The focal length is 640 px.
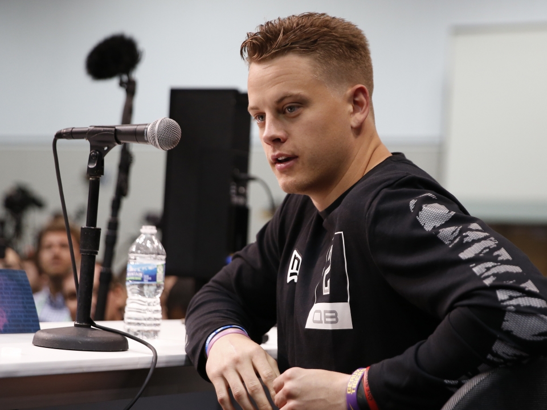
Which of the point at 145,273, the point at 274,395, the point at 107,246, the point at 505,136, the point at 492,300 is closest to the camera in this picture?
the point at 492,300

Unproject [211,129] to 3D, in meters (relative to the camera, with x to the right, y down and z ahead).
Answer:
(-0.17, -0.21, 1.77)

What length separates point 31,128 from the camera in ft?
15.8

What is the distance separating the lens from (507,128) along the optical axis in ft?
12.5

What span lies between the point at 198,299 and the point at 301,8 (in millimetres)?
3492

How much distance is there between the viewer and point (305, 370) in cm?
88

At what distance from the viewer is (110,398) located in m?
1.02

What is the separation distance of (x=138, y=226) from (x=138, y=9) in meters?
1.62

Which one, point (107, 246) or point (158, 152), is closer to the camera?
point (107, 246)

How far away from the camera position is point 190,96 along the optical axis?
1.80 meters

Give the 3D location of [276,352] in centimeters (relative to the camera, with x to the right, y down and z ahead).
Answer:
(1, 28, 123)

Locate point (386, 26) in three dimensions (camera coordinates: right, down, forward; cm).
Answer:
(73, -115, 413)

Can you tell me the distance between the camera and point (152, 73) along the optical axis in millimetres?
4577

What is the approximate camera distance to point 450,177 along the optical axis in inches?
152

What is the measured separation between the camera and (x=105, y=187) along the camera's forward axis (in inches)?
175

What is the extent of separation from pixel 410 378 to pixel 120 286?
288 centimetres

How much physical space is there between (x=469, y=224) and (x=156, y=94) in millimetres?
3966

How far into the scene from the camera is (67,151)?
14.8ft

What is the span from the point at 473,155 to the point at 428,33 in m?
0.85

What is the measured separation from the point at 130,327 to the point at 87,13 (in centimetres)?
400

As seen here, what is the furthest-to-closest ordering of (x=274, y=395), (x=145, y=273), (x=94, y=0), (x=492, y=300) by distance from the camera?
1. (x=94, y=0)
2. (x=145, y=273)
3. (x=274, y=395)
4. (x=492, y=300)

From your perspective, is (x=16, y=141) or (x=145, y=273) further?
(x=16, y=141)

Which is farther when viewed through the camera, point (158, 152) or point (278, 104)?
point (158, 152)
